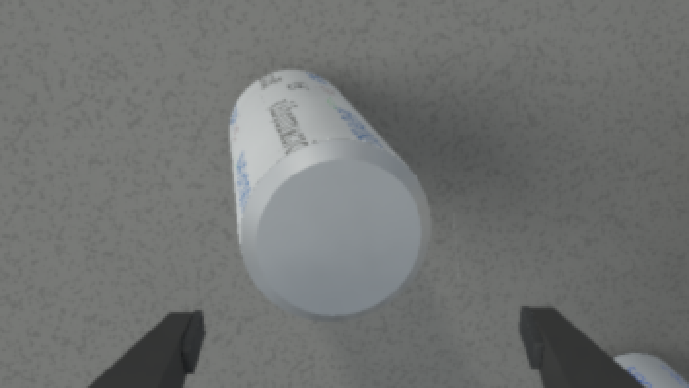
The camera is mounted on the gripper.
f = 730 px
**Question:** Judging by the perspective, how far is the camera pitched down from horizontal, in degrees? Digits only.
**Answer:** 70

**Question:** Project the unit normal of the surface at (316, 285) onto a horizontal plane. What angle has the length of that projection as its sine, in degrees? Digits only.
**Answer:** 0

